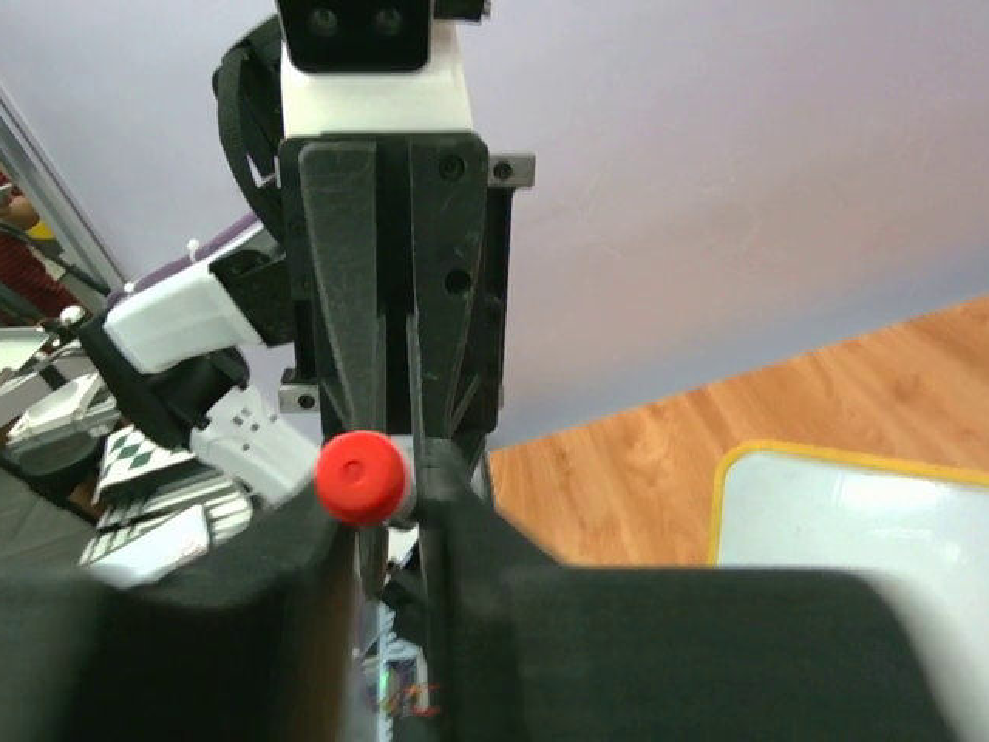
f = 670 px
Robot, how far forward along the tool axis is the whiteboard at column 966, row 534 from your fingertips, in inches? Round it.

about 2 inches

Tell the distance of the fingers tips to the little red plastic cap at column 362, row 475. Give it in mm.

about 51 millimeters

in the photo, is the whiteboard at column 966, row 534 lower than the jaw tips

yes

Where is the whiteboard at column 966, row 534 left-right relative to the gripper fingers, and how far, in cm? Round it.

right 25 centimeters

